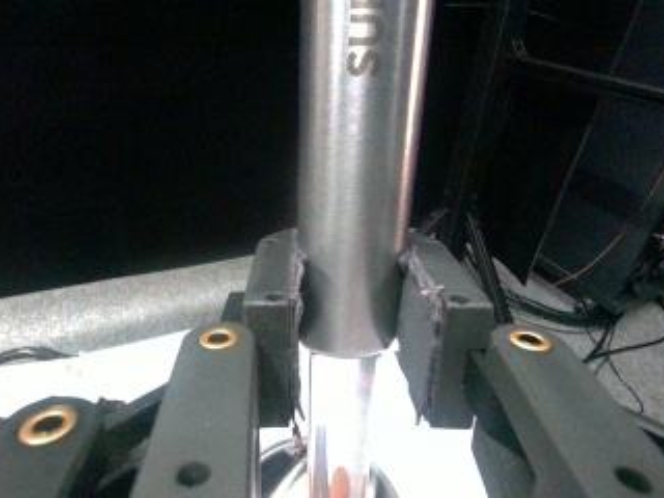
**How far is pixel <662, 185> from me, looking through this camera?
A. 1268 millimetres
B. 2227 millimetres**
A.

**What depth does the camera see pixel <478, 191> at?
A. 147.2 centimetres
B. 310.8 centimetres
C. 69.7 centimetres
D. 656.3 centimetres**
A.

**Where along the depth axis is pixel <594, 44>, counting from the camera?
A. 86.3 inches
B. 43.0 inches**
B.

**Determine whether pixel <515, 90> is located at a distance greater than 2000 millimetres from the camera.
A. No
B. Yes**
A.

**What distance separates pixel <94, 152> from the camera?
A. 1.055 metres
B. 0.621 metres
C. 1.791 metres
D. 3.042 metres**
A.

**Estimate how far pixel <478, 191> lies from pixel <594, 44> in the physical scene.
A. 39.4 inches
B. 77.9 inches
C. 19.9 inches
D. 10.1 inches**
C.

